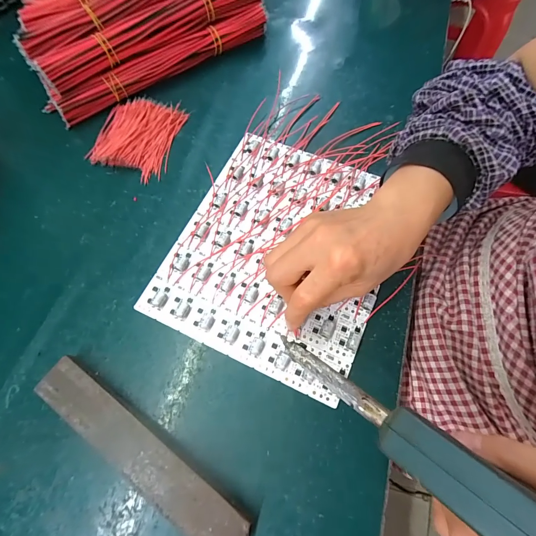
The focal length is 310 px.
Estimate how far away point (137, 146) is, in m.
0.360
